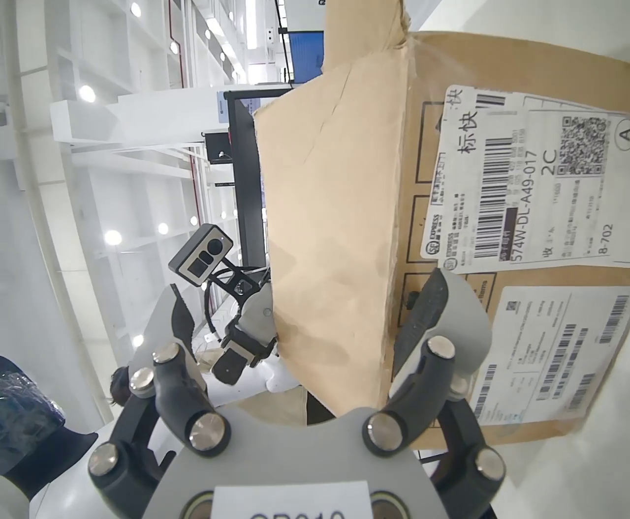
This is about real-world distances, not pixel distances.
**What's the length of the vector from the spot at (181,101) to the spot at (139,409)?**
3834 millimetres.

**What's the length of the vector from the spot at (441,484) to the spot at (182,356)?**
87 millimetres.

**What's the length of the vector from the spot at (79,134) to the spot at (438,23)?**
3887 millimetres.

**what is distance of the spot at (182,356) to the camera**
79 millimetres.

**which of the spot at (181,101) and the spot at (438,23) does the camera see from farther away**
The spot at (181,101).

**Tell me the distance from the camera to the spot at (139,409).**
72 millimetres.

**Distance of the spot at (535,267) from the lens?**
120 millimetres.

